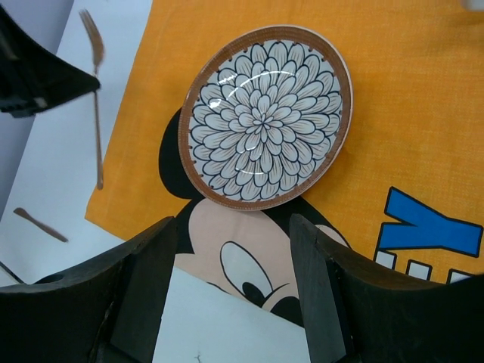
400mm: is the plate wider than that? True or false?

False

